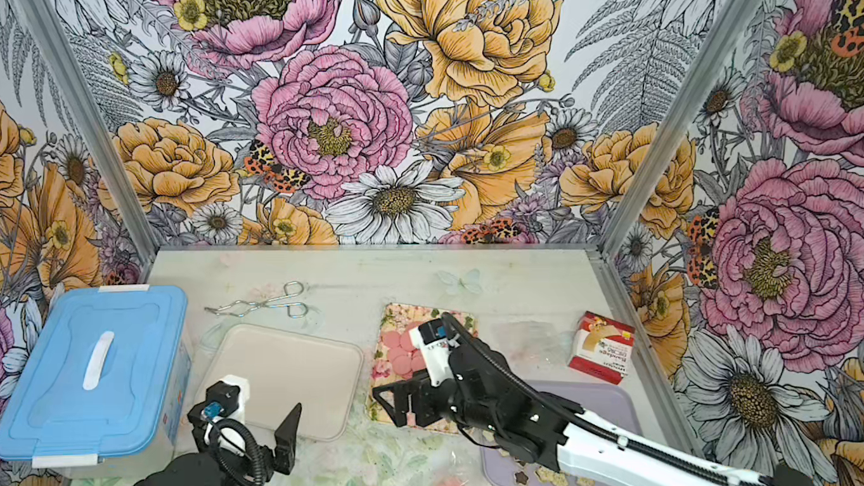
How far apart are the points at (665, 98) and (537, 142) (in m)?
0.251
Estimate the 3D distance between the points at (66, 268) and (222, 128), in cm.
41.9
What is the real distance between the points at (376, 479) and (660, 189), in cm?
87.8
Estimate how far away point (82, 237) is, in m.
0.983
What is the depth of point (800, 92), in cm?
73.7
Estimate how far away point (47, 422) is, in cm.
74.8
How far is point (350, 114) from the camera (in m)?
1.005
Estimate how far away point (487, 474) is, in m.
0.860
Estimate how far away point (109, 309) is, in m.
0.888
